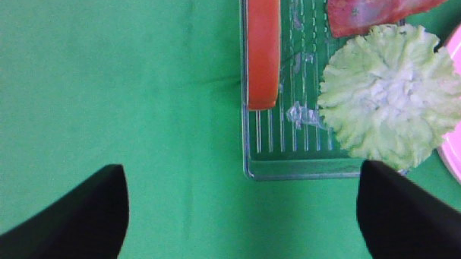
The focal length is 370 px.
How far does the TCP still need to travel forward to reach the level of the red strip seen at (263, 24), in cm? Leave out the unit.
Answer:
12.3
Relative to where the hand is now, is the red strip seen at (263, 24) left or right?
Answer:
right
